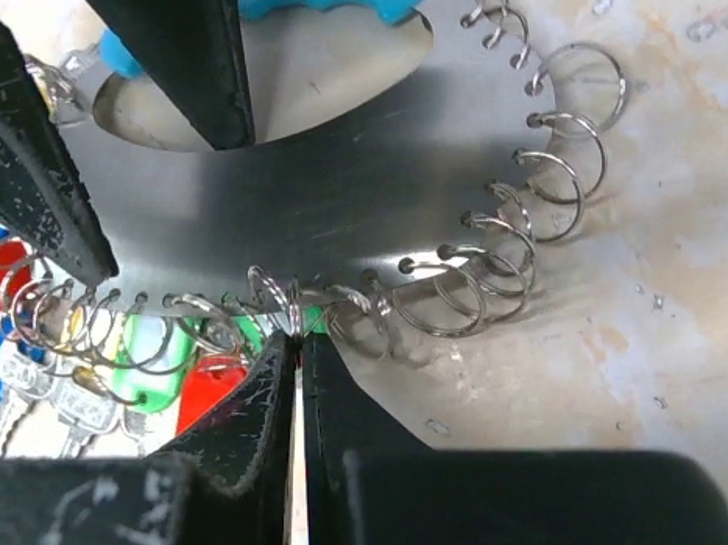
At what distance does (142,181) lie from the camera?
0.182 meters

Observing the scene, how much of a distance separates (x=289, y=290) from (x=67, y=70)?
0.420 feet

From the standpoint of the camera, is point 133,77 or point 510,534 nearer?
point 510,534

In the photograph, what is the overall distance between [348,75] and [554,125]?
0.201 feet

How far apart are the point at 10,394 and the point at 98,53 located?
12.2cm

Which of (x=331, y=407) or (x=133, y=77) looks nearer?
(x=331, y=407)

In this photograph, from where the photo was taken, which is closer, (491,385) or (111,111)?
(491,385)

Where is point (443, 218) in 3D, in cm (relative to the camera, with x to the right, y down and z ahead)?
(1.9, -1.3, 15.3)

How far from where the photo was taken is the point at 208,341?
16.7 centimetres

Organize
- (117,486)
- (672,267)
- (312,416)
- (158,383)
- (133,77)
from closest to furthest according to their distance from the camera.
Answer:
(117,486) < (312,416) < (672,267) < (158,383) < (133,77)

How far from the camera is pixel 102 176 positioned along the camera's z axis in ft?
0.614

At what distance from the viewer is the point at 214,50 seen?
6.23 inches

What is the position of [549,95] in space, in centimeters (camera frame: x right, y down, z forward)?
(4.6, -4.4, 15.4)

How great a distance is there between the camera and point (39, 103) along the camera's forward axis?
0.368 feet

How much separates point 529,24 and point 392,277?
0.257 feet

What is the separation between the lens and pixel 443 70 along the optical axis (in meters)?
0.164

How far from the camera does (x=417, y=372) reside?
0.156 m

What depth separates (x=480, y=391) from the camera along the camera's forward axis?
5.90 inches

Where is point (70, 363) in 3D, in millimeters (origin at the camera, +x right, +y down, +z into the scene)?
(-92, 29, 185)

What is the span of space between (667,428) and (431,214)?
7.1cm

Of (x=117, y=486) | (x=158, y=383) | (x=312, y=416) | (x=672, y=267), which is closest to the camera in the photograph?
(x=117, y=486)

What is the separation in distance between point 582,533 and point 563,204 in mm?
129

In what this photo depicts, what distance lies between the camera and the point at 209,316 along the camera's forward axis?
16.3 centimetres
